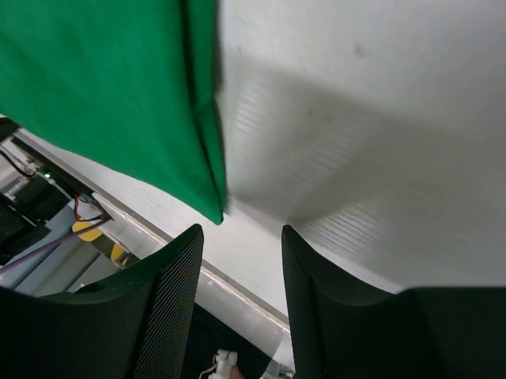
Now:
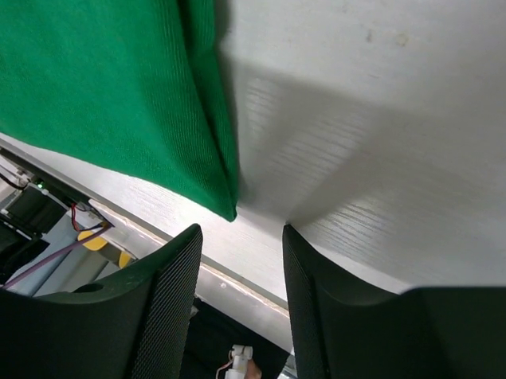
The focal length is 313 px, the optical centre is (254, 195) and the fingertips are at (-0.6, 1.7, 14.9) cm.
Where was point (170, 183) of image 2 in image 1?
[170, 189]
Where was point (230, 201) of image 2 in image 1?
[218, 208]
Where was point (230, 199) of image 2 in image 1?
[218, 206]
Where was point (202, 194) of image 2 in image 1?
[195, 201]
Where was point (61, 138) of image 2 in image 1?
[84, 145]
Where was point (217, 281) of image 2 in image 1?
[205, 279]
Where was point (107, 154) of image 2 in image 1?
[120, 160]
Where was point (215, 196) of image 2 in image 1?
[206, 203]
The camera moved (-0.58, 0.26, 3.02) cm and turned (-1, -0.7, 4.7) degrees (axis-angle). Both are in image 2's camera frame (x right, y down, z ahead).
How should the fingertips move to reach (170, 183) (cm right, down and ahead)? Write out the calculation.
Match in image 1: (170, 189)
Lens distortion: small
With the camera's turn undone = (170, 189) rotated by (1, 0.7, -4.7) degrees = (174, 190)
Shift in y = 190 - 183 = 7 px, too small to triangulate
Depth by eye ≈ 14.2 cm
Right of the camera = (x - centre x) · depth / focal length = (170 - 254) · 14.2 / 313 = -3.8 cm
Down from the camera = (y - centre y) · depth / focal length = (183 - 195) · 14.2 / 313 = -0.5 cm
Offset = (right, down, depth) - fingertips = (-3.8, -0.5, 14.2) - (-0.6, 1.7, 14.9) = (-3.2, -2.2, -0.7) cm
Between the fingers? no
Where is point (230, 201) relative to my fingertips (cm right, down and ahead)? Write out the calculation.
Match in image 1: (218, 208)
Lens distortion: small
With the camera's turn undone = (218, 208) rotated by (1, 0.7, -4.7) degrees = (223, 205)
Shift in x = 223 - 230 = -7 px, too small to triangulate
Depth by eye ≈ 13.7 cm
Right of the camera = (x - centre x) · depth / focal length = (230 - 254) · 13.7 / 313 = -1.1 cm
Down from the camera = (y - centre y) · depth / focal length = (201 - 195) · 13.7 / 313 = 0.3 cm
Offset = (right, down, depth) - fingertips = (-1.1, 0.3, 13.7) - (-0.6, 1.7, 14.9) = (-0.5, -1.4, -1.2) cm
Between the fingers? no
